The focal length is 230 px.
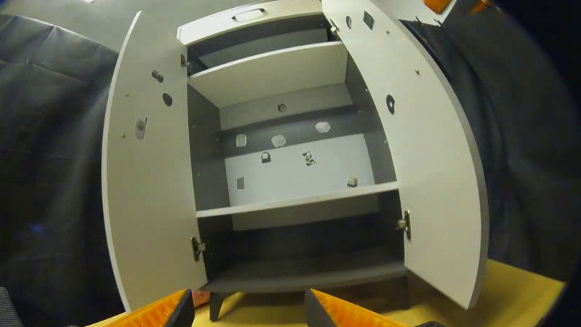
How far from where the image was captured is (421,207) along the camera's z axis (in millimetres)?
328

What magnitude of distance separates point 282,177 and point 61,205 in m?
0.740

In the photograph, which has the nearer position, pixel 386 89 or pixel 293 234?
pixel 386 89

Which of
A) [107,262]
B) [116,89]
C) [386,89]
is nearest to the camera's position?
[116,89]

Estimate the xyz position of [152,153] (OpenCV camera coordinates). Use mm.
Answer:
(-250, -28, 364)

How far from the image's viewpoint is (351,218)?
25.35 inches

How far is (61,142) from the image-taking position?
0.477 meters

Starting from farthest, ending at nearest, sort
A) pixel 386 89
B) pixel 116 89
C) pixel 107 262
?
1. pixel 107 262
2. pixel 386 89
3. pixel 116 89

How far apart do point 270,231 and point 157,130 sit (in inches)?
18.25

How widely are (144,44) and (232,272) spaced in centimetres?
68.1

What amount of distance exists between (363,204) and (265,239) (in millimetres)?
324

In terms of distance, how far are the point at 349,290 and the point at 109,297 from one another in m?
0.804

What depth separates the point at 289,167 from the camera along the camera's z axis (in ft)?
2.339

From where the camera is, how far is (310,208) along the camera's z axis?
0.665m

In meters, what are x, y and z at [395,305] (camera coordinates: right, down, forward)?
(0.267, 0.353, 0.394)

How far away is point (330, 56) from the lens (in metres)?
0.601

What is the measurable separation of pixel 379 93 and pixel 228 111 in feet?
1.780

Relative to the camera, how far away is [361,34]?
388 millimetres

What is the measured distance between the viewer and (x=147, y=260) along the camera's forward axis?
0.277m

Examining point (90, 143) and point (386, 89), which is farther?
point (90, 143)

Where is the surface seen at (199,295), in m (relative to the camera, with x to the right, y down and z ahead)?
(-0.241, 0.416, 0.497)

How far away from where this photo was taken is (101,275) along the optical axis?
48.3 centimetres

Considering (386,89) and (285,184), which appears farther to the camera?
(285,184)
